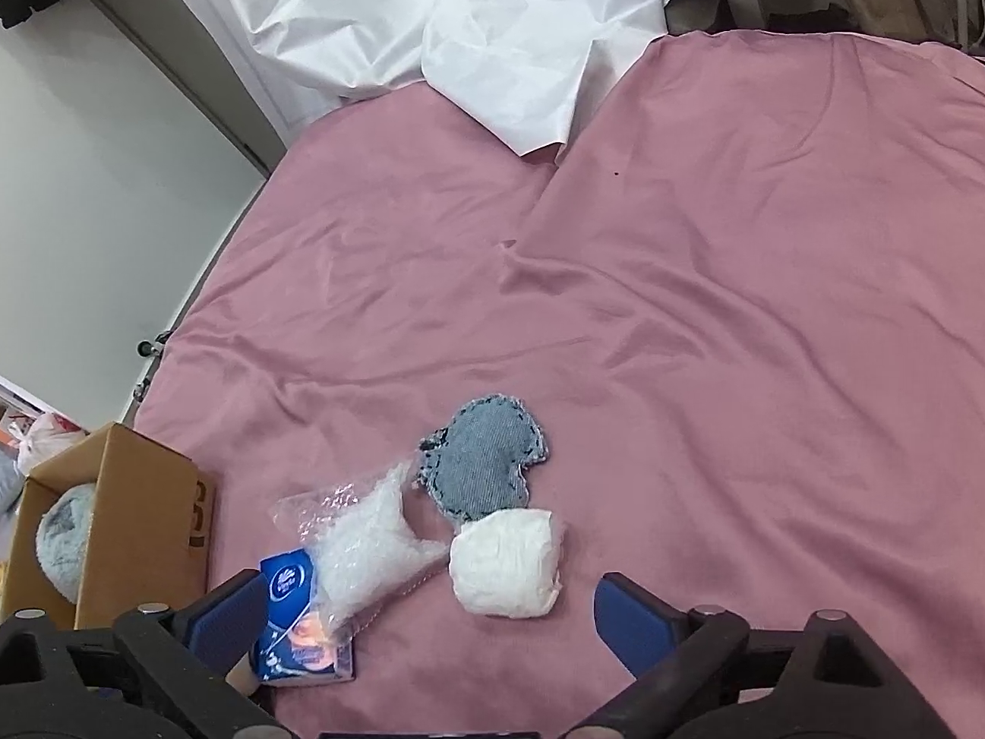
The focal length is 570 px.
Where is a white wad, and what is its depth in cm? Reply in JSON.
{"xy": [506, 563], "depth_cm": 21.7}
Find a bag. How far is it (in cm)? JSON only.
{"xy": [369, 547], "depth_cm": 25.3}
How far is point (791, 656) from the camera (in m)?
0.070
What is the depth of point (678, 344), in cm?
24.6
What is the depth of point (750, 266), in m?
0.240
